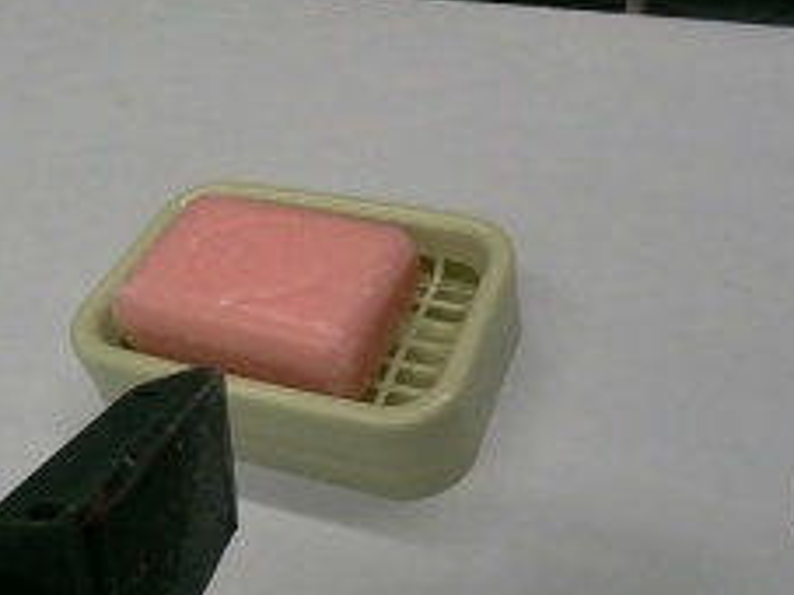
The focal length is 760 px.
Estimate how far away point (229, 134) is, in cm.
33.5
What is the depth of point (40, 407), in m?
0.245
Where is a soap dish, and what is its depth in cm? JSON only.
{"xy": [390, 442], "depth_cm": 19.7}
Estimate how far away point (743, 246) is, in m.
0.267
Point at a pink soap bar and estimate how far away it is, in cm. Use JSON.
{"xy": [271, 288], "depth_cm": 20.8}
